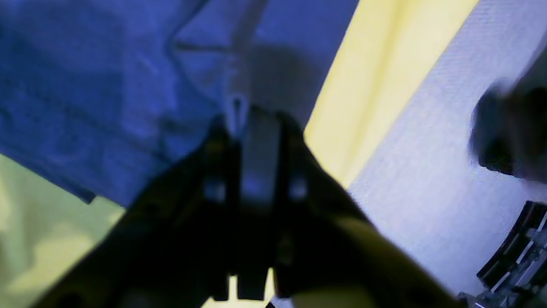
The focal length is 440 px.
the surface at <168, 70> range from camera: 158 mm
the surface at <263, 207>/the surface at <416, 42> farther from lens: the surface at <416, 42>
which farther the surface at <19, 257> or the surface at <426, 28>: the surface at <426, 28>
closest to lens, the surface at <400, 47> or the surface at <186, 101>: the surface at <186, 101>
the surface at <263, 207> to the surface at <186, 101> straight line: 80 mm
